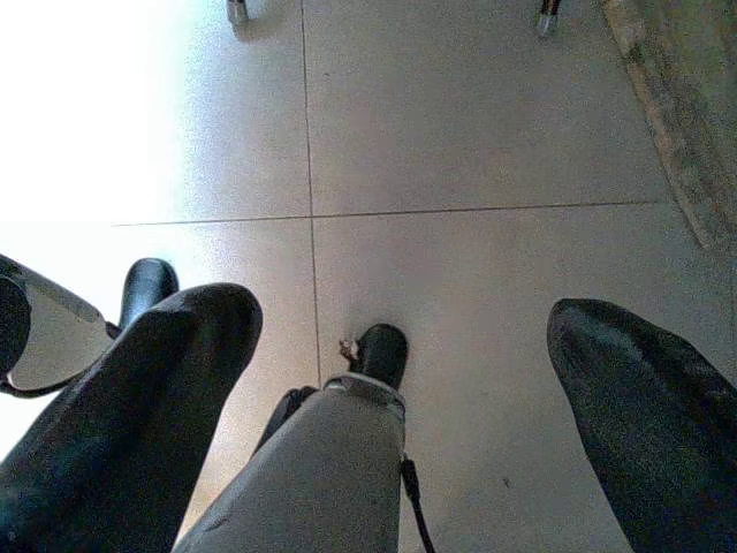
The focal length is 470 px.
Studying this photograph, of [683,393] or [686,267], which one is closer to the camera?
[683,393]

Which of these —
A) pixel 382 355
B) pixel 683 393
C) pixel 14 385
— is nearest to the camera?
pixel 683 393

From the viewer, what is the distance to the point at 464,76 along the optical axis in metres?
0.61

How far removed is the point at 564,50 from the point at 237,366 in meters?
0.69

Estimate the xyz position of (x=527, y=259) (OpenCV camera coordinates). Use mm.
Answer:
(208, -15, 612)

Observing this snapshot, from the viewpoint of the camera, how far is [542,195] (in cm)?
61.5

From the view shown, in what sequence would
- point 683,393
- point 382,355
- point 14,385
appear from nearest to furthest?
point 683,393 < point 14,385 < point 382,355

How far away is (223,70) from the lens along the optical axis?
61.8 cm

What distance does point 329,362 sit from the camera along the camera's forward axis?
2.008 feet

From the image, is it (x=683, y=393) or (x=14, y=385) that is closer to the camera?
(x=683, y=393)

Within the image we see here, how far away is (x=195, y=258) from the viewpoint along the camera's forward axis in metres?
0.61

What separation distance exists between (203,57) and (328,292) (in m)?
0.35

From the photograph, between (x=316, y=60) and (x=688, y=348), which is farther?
(x=316, y=60)

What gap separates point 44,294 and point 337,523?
286mm

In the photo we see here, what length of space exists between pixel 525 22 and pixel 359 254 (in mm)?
385

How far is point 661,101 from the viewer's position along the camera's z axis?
621mm

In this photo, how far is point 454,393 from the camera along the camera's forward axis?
0.61 m

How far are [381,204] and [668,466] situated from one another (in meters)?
0.56

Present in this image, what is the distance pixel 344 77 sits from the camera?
24.17 inches

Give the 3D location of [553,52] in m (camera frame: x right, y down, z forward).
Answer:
(0.248, -0.294, 0.626)

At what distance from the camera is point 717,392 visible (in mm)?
64

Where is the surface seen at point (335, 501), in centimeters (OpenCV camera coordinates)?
(-1.1, 7.6, 15.3)

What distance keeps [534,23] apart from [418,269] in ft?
1.21
